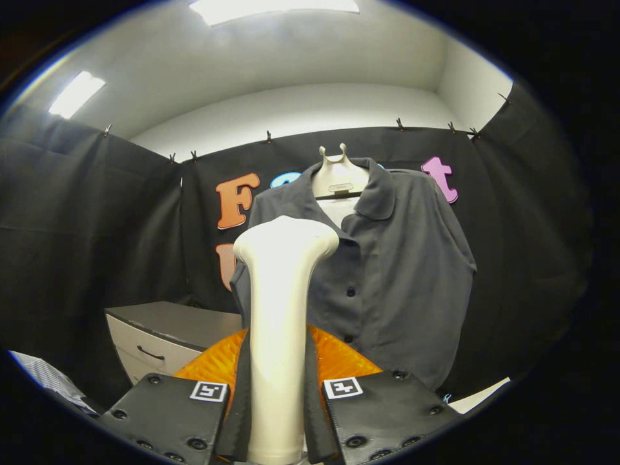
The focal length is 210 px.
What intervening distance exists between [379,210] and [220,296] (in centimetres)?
108.6

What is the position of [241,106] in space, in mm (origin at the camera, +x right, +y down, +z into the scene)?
(-590, -1404, 1606)

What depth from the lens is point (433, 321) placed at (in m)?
0.28

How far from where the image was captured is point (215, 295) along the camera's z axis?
111.0cm

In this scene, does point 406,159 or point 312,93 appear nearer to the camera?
point 406,159

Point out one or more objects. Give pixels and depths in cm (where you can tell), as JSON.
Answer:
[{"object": "low grey-topped drawer cabinet", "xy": [167, 336], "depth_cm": 36.9}, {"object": "pale hanger form", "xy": [340, 177]}, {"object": "white garment steamer", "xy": [278, 310], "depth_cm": 11.3}, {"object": "dark grey button-up shirt", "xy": [393, 271], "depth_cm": 33.7}, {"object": "striped cloth", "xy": [48, 381]}]

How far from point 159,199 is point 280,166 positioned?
77.8 cm

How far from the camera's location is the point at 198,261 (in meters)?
1.15

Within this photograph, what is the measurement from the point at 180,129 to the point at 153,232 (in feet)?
5.04

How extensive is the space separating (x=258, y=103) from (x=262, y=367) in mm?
2133

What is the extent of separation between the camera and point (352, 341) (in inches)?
12.19

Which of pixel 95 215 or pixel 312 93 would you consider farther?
pixel 312 93

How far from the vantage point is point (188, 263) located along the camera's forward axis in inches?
45.05

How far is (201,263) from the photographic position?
3.751 ft

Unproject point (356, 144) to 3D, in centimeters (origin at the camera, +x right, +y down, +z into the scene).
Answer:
(27.5, -55.4, 106.1)

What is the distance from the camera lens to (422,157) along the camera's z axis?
0.96 metres

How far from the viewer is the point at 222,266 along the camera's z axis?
1.09 meters

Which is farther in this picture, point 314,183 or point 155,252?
point 155,252
